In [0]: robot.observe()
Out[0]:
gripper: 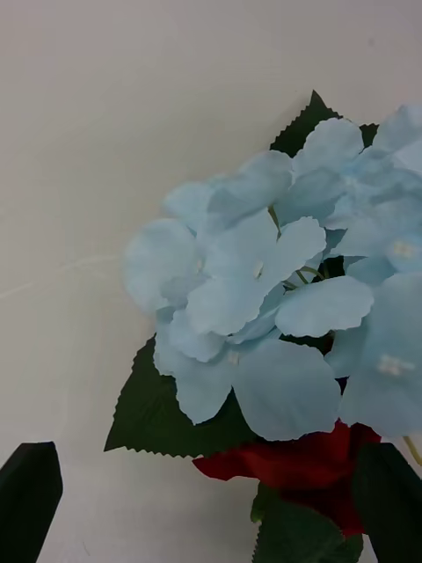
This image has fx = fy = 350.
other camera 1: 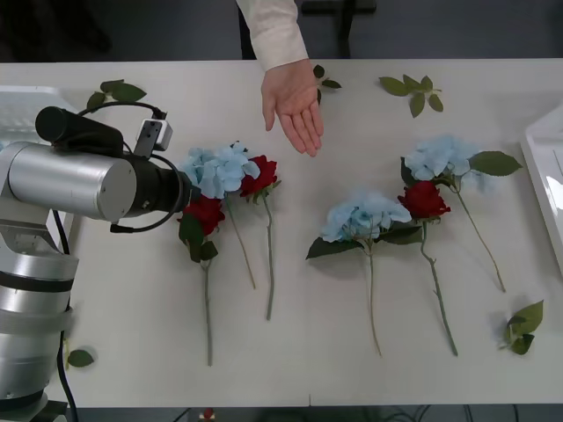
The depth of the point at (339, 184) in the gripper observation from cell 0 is 0.126 m.
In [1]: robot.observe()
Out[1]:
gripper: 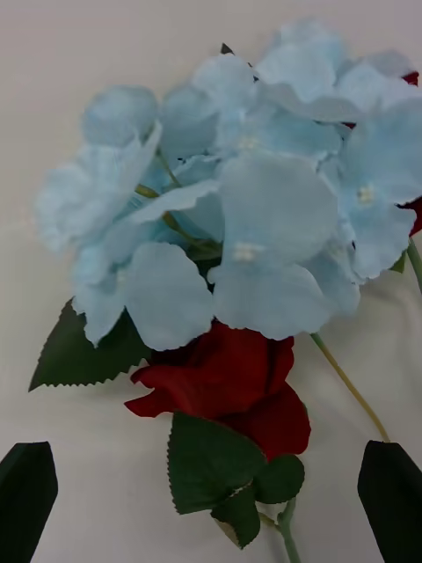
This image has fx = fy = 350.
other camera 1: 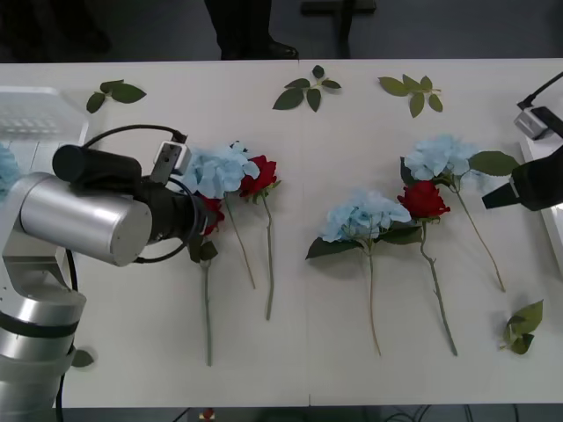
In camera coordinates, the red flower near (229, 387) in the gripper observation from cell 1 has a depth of 0.147 m.
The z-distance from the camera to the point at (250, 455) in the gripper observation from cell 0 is 0.133 m.
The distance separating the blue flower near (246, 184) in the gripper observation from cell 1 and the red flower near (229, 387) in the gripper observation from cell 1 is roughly 0.087 m.
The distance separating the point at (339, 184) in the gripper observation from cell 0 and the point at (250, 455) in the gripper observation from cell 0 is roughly 0.108 m.
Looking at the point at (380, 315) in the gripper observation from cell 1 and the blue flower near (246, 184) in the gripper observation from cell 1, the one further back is the point at (380, 315) in the gripper observation from cell 1.
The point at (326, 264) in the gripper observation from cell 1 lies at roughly 0.113 m from the camera.
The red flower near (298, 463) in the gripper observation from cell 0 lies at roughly 0.133 m from the camera.
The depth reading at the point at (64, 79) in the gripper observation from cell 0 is 0.194 m.
